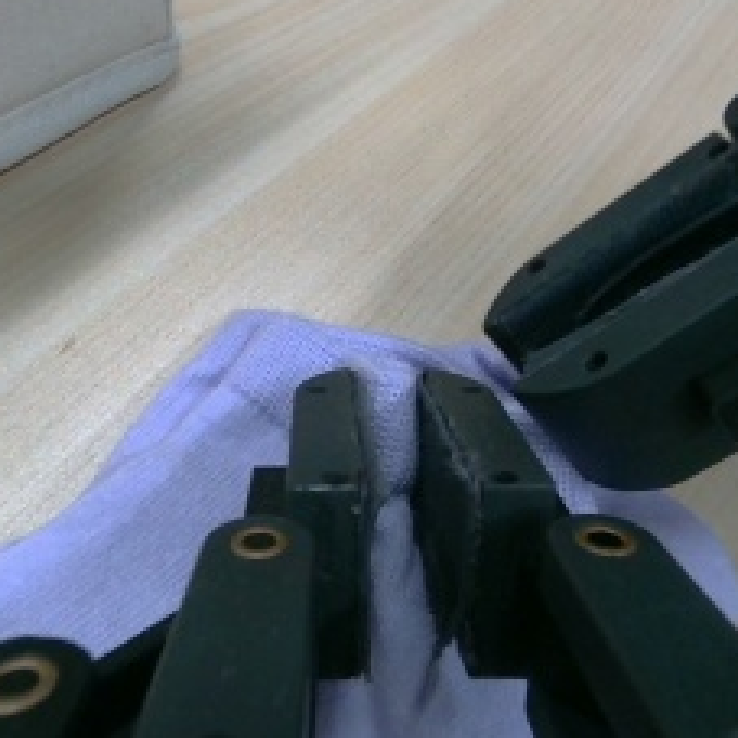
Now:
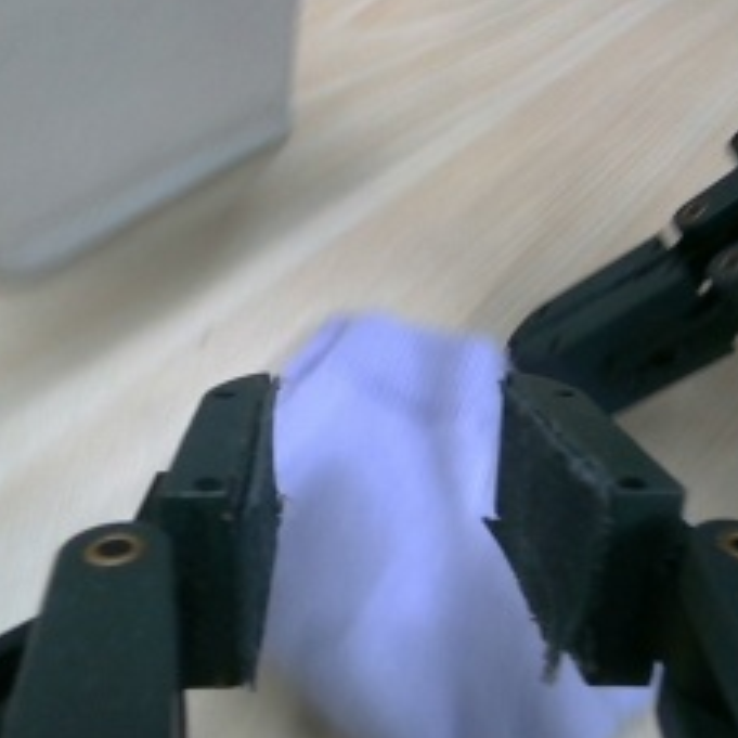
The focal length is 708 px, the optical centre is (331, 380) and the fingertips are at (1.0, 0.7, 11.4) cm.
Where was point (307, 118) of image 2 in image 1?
[204, 50]
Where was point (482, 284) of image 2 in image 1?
[428, 256]
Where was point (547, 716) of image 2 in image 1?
out of view
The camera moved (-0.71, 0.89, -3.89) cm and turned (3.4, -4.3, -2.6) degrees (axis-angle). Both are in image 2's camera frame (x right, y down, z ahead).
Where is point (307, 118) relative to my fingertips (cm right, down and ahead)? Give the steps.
Match in image 1: (204, 50)
Lens distortion: small
Corrected for the turn = (204, 50) rotated by (-3.4, 4.3, 2.6) degrees = (274, 99)
Disparity in x = 274 − 307 = -33 px
Pixels from centre = 274 − 331 = -57 px
Depth = (focal length × move right − pixels from centre × move ahead) / disparity = (708 × (-0.71) − (-57) × (-3.89)) / (-33) = (-502.68 − 221.73) / (-33) = -724.41 / (-33) = 22.0 cm
Right of the camera = (x − centre x) × depth / focal length = (307 − 331) × 22.0 / 708 = -0.7 cm
Down from the camera = (y − centre y) × depth / focal length = (118 − 380) × 22.0 / 708 = -8.1 cm
Offset = (right, down, depth) − fingertips = (-0.7, -8.1, 22.0) − (1.0, 0.7, 11.4) = (-1.7, -8.8, 10.6) cm
Between the fingers? no
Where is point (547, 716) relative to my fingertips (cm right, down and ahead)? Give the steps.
Match in image 1: out of view, so can't triangulate
Depth by eye ≈ 11.0 cm
Right of the camera = (x − centre x) × depth / focal length = (547 − 331) × 11.0 / 708 = 3.4 cm
Down from the camera = (y − centre y) × depth / focal length = (716 − 380) × 11.0 / 708 = 5.2 cm
Offset = (right, down, depth) − fingertips = (3.4, 5.2, 11.0) − (1.0, 0.7, 11.4) = (2.4, 4.5, -0.4) cm
Between the fingers? no
